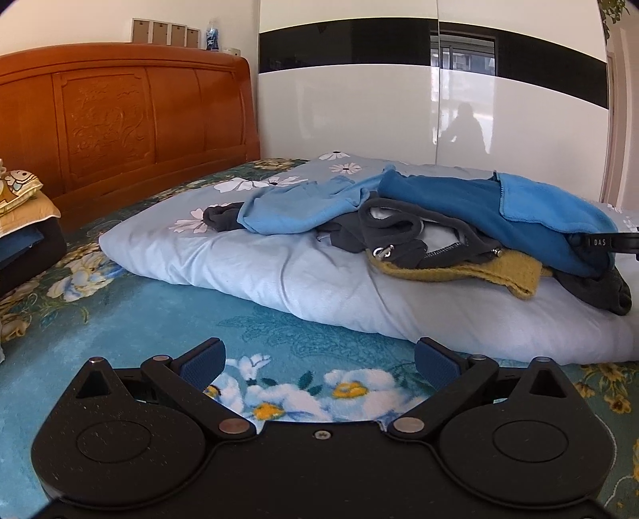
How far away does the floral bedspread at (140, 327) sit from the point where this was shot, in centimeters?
Approx. 32.3 centimeters
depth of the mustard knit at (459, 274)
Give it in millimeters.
Approx. 313 millimeters
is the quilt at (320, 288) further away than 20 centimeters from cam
Yep
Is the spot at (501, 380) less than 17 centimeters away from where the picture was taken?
Yep
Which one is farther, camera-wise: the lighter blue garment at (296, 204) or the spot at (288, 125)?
The spot at (288, 125)
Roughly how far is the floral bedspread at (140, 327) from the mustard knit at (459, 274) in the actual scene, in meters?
Approx. 0.395 meters
